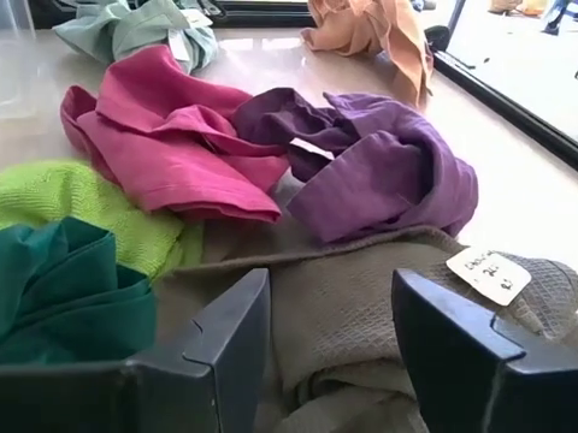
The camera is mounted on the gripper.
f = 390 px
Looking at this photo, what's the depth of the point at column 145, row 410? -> approximately 0.038 m
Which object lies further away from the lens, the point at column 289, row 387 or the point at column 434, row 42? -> the point at column 434, row 42
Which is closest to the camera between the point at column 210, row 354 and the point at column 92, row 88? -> the point at column 210, row 354
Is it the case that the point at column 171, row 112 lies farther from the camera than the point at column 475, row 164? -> no
